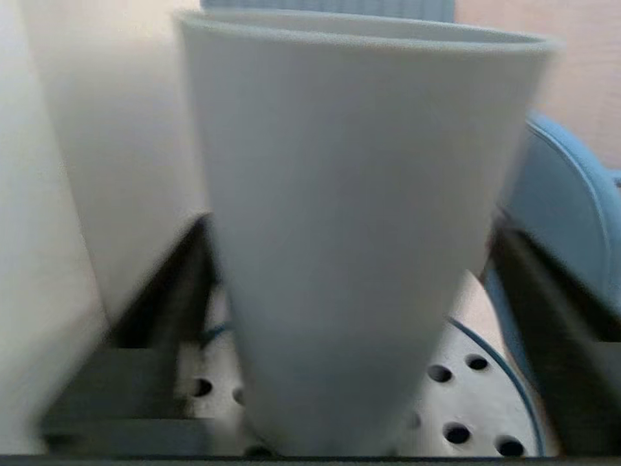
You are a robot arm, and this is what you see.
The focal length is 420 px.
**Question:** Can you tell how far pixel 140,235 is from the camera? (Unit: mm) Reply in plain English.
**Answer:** It's about 124 mm away.

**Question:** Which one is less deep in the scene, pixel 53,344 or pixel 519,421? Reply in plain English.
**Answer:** Pixel 53,344, it seems.

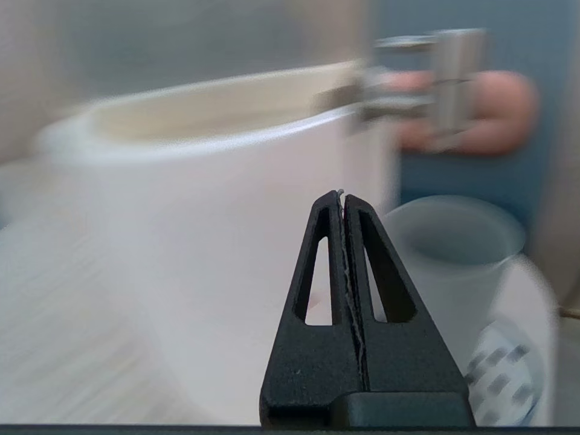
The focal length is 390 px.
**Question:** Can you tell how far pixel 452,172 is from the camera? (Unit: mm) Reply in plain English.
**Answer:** It's about 1141 mm away.

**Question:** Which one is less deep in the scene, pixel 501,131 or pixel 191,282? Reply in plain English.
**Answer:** Pixel 191,282, it seems.

